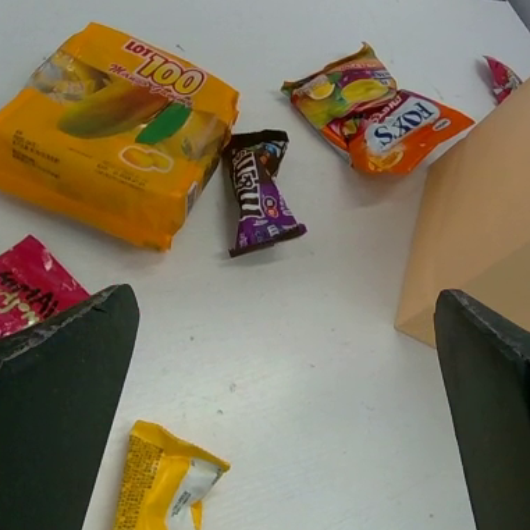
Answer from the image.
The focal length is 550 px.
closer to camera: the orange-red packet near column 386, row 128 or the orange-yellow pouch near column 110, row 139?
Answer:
The orange-yellow pouch.
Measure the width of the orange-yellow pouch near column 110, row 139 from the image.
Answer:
Approximately 13.9 centimetres.
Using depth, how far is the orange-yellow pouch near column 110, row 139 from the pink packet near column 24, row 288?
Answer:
Approximately 11.4 centimetres.
